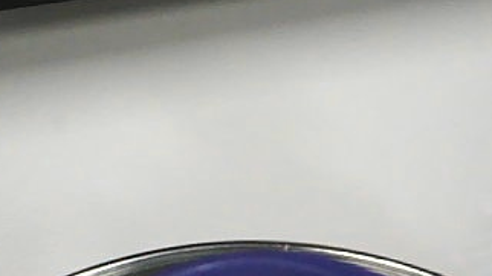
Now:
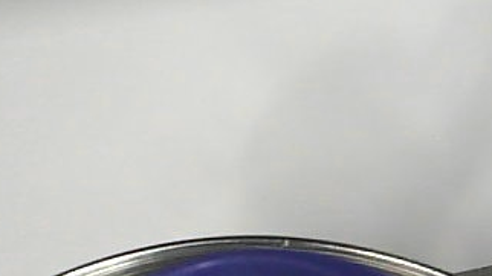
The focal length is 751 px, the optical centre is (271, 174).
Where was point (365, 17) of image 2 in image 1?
[221, 135]
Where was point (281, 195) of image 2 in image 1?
out of view
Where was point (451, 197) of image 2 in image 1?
out of view
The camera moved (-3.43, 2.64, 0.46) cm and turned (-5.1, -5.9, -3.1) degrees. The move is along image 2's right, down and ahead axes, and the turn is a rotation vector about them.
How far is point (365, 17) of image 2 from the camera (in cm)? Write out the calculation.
In image 1: (221, 135)
Lens distortion: small
Corrected for the turn = (221, 135) rotated by (5.1, 5.9, 3.1) degrees = (302, 67)
Parallax in x = 302 − 365 = -63 px
Pixels from centre = 302 − 271 = 31 px
Depth = (focal length × move right − pixels from centre × move ahead) ÷ parallax = (751 × (-3.43) − 31 × 0.46) ÷ (-63) = (-2575.93 − 14.26) ÷ (-63) = -2590.19 ÷ (-63) = 41.1 cm
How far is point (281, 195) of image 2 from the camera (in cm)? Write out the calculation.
In image 1: out of view, so can't triangulate
Depth by eye ≈ 46.3 cm
